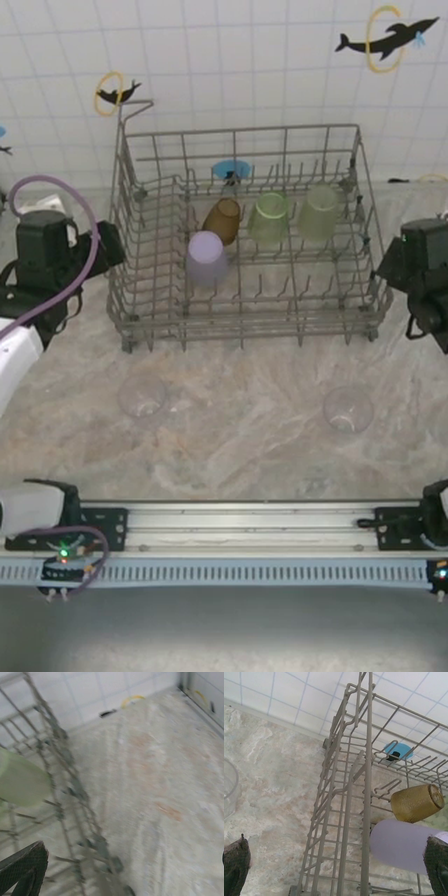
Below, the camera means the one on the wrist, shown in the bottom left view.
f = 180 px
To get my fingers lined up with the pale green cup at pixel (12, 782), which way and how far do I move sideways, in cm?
Left: 17.7 centimeters

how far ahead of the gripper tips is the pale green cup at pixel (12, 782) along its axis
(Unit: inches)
6.5 inches

